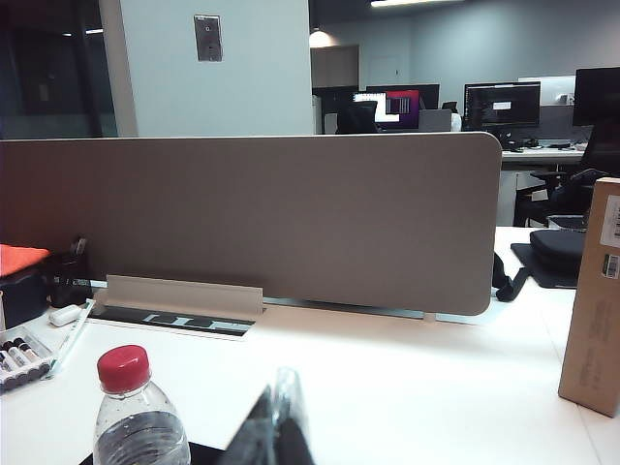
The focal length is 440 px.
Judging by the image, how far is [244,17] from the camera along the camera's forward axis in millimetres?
2035

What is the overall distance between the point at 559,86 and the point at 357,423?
349.2cm

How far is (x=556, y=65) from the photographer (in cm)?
476.6

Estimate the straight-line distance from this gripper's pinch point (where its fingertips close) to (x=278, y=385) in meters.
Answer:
0.586

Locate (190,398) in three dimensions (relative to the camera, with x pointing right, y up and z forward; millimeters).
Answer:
(-177, -237, 625)

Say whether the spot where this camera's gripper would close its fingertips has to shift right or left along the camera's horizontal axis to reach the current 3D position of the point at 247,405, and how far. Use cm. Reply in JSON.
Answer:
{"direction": "left", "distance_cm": 8.4}

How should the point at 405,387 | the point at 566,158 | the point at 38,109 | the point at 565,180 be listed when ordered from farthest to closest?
the point at 38,109
the point at 566,158
the point at 565,180
the point at 405,387

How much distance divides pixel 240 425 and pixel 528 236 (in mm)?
1022

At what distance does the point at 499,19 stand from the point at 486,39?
22.3 cm

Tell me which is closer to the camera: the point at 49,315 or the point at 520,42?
the point at 49,315

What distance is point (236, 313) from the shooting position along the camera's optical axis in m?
0.882

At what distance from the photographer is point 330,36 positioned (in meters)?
5.699

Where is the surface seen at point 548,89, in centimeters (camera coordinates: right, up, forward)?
(174.6, 106.0, 331.7)

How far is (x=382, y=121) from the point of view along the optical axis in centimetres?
353.5

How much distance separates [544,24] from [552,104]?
1.991 metres

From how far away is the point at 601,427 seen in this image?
0.541 metres

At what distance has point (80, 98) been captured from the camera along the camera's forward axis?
3.536 meters

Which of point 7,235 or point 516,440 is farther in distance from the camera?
point 7,235

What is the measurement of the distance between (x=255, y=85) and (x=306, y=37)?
0.369 meters

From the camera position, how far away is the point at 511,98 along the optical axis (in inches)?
129.72

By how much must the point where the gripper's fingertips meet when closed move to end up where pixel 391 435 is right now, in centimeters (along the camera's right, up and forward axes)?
(10.2, -21.3, 44.5)

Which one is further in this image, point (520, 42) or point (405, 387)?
point (520, 42)

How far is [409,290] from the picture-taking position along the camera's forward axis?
0.809 meters

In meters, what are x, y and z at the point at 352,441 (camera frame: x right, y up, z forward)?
(0.044, -0.254, 0.534)

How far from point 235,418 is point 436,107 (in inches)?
140.29

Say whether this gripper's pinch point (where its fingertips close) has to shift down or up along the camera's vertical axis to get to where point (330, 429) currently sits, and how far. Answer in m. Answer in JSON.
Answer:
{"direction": "down", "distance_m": 0.212}

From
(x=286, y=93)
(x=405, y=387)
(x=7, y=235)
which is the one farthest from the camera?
(x=286, y=93)
